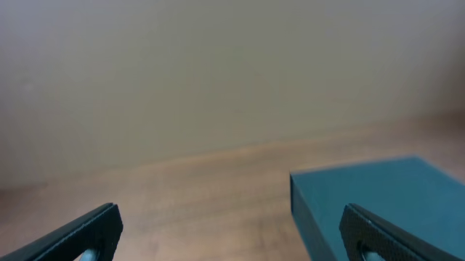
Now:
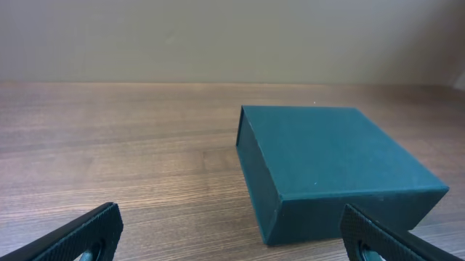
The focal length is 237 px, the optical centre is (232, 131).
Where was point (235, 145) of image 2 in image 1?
[291, 213]
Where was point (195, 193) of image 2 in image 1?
out of view
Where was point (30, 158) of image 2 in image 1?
hidden
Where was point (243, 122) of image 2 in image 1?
[294, 192]
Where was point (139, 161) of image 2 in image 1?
[200, 242]
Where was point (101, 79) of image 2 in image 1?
[158, 159]
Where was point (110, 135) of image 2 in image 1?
[171, 217]
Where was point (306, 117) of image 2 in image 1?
[360, 178]
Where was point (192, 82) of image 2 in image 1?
[238, 148]
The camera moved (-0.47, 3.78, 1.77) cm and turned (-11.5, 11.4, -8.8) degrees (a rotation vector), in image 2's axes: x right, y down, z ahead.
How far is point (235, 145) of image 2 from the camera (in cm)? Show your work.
Same point in image 1: (291, 213)
Lens distortion: small
With the camera's turn undone = (291, 213) rotated by (11.5, -11.4, 8.8) degrees = (232, 165)
Disparity in y = 165 − 145 = 20 px
Pixels from centre = 165 − 131 = 34 px
Depth = (focal length × move down − pixels from centre × move ahead) / disparity = (237 × 3.78 − 34 × 1.77) / 20 = (895.86 − 60.18) / 20 = 835.68 / 20 = 41.8 cm
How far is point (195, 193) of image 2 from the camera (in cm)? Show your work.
Same point in image 1: out of view, so can't triangulate
Depth by eye ≈ 31.4 cm
